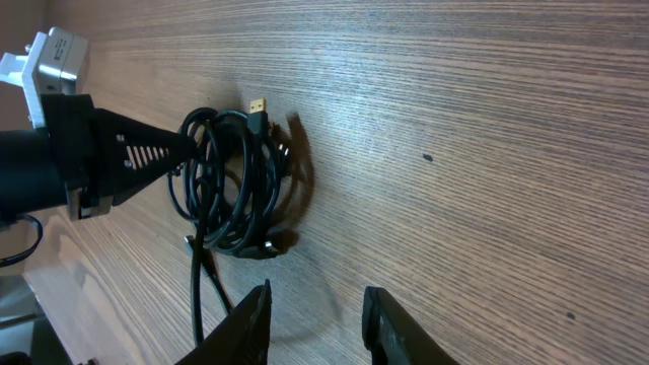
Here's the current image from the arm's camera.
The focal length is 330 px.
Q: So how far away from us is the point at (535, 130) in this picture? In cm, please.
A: about 16.4 cm
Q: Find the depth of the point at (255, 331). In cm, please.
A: about 7.4 cm
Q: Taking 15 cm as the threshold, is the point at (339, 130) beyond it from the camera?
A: yes
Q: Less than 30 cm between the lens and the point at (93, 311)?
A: no
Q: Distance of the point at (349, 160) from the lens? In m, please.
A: about 0.229 m
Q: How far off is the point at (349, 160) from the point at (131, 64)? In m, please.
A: about 0.354 m
